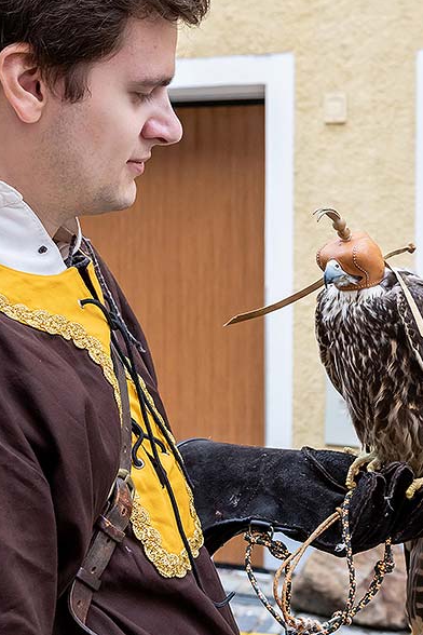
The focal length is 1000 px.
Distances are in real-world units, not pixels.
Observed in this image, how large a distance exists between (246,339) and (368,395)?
125 inches

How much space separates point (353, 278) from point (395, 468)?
384 millimetres

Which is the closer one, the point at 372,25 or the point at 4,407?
the point at 4,407

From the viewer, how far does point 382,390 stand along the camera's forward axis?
7.82ft

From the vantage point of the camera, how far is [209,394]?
570cm

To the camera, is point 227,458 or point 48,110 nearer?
point 48,110

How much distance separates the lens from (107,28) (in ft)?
3.48

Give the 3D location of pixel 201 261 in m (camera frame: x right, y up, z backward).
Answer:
(-0.06, 0.31, -5.64)

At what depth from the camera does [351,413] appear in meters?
2.54

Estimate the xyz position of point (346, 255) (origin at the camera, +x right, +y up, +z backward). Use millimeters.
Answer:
(257, 118, -1903)

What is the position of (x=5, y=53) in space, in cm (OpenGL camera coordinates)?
(-21, 27, -103)

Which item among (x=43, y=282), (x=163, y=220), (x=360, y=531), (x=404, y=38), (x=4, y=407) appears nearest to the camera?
(x=4, y=407)

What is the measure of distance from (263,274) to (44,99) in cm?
441

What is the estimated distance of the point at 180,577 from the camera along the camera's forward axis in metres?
1.23

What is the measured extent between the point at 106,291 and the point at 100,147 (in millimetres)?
383

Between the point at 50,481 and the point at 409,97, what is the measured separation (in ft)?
13.7

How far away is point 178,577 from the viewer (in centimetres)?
123

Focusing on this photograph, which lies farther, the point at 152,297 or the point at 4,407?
the point at 152,297

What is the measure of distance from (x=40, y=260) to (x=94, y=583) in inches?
14.3

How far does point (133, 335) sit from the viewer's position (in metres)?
1.54

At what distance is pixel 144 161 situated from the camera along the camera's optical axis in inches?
47.8

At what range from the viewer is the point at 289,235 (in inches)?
200

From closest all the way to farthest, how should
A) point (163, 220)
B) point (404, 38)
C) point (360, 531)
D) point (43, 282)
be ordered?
point (43, 282)
point (360, 531)
point (404, 38)
point (163, 220)
